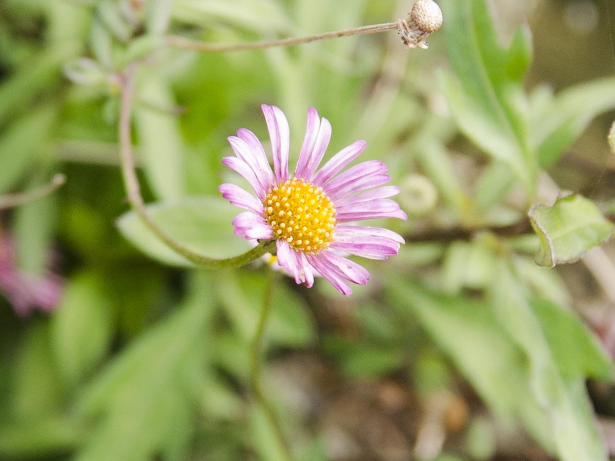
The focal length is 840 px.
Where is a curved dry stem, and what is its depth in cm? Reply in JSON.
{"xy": [275, 43], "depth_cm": 8.4}
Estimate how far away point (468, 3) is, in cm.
10.0
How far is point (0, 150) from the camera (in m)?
0.12
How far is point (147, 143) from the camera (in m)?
0.11
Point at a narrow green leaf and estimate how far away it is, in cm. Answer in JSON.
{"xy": [187, 228], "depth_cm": 9.8}
